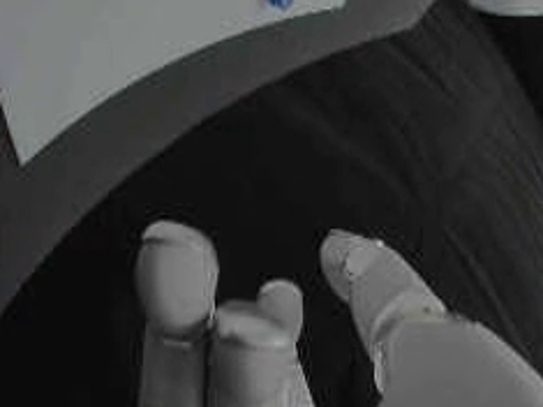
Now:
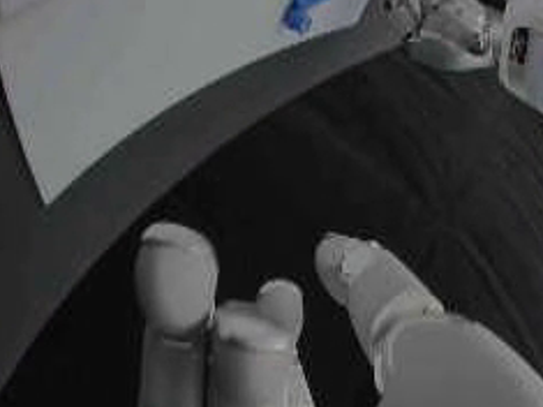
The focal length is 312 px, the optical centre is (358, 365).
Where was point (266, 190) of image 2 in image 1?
[253, 175]
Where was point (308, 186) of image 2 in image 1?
[295, 173]
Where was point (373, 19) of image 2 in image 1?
[358, 3]
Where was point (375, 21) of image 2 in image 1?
[360, 6]
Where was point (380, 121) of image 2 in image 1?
[370, 113]
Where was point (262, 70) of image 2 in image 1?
[245, 46]
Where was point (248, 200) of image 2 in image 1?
[234, 184]
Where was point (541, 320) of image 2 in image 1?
[529, 319]
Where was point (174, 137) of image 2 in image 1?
[155, 107]
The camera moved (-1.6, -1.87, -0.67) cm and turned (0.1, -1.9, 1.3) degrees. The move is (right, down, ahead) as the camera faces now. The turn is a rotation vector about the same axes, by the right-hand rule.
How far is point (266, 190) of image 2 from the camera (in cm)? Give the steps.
In image 1: (253, 175)
Lens distortion: too large to triangulate
Depth by eye ≈ 62.0 cm
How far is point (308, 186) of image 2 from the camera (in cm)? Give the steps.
In image 1: (295, 173)
Lens distortion: too large to triangulate
Depth by eye ≈ 68.1 cm
